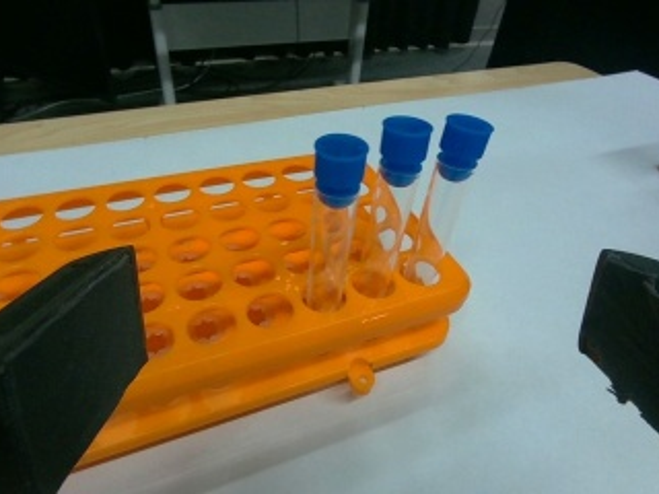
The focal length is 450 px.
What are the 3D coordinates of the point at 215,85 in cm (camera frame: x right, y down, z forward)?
(-49.1, -69.3, 190.3)

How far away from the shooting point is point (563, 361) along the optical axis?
8.87 inches

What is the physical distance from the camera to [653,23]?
39.96 inches

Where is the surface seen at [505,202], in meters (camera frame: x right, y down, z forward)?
(0.127, -0.032, 0.327)

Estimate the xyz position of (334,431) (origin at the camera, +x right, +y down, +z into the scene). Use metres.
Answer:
(0.002, 0.077, 0.187)

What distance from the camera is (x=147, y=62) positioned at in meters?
1.981

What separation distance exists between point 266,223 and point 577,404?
16.7cm

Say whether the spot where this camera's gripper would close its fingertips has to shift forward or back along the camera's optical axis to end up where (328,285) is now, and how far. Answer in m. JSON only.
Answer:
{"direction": "forward", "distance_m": 0.054}

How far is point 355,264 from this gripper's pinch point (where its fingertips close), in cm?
8.2

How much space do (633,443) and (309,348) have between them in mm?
148

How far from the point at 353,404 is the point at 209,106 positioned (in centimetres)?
35.3

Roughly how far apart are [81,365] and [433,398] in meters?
0.169

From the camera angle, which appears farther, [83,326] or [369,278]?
[369,278]

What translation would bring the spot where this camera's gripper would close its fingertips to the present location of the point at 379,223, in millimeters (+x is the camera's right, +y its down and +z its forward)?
(12, -16, 53)

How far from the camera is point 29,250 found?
0.187 meters

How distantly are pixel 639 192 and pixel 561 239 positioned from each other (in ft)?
0.363

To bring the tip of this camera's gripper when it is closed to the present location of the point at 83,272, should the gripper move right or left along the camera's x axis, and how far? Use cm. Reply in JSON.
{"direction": "left", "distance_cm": 4.7}

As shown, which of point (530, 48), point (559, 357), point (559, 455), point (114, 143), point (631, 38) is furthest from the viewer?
point (530, 48)

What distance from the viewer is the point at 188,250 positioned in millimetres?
199

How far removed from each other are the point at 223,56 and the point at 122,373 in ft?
7.327

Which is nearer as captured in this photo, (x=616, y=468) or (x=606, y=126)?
(x=616, y=468)

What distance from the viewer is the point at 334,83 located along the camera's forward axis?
6.678ft

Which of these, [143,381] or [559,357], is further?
[559,357]

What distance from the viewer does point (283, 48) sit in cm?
214.3

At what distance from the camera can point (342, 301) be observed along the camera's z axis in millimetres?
179

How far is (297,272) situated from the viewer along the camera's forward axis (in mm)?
196

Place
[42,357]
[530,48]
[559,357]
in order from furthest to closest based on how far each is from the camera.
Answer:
[530,48], [559,357], [42,357]
